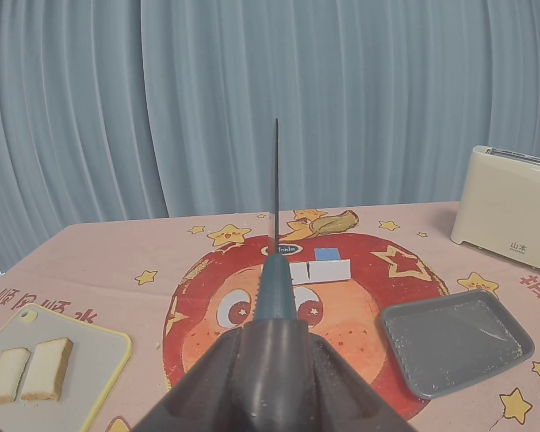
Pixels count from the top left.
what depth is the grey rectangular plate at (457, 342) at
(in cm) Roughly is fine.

Roughly 17 cm from the viewpoint.

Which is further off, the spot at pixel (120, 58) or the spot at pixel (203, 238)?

The spot at pixel (120, 58) is the more distant one.

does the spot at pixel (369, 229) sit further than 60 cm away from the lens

no

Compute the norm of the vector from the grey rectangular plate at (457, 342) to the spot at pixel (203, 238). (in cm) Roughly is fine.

Around 41 cm.

